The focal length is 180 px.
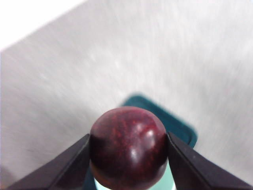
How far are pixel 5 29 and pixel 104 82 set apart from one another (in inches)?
11.20

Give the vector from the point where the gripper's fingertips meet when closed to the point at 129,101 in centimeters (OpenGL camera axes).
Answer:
(-0.1, 1.5, -27.5)

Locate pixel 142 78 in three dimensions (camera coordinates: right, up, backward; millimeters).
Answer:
(32, 41, -440)

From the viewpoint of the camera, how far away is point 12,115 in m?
0.37

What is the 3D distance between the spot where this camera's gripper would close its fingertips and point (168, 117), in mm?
267

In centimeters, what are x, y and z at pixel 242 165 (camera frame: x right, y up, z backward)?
(21.0, -13.0, -33.4)

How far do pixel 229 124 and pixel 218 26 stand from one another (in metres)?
0.34

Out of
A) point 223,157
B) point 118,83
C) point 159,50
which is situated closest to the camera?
point 223,157

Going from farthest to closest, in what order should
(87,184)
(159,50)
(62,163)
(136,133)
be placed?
(159,50)
(87,184)
(136,133)
(62,163)

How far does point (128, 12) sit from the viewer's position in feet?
1.92

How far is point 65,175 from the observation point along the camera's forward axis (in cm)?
8.2

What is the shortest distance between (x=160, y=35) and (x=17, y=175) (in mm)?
476

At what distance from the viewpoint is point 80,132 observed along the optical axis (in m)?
0.36

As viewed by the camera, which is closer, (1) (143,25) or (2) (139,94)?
(2) (139,94)

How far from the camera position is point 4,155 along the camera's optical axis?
13.01 inches

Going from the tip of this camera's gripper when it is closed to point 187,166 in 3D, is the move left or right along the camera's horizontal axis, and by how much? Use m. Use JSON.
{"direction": "right", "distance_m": 0.027}

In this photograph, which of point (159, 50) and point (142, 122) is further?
point (159, 50)

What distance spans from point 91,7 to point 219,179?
632mm

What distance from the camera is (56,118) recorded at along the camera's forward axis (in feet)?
1.23

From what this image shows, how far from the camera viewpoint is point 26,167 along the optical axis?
32.1 centimetres

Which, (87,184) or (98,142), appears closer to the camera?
(98,142)

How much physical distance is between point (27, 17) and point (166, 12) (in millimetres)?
414

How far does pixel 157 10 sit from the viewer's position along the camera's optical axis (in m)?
0.60

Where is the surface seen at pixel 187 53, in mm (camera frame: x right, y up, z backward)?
(158, 114, -493)

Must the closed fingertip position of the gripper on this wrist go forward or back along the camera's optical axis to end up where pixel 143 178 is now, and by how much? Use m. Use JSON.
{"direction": "back", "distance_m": 0.019}

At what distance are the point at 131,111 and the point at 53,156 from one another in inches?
10.85

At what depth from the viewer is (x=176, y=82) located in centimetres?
43.7
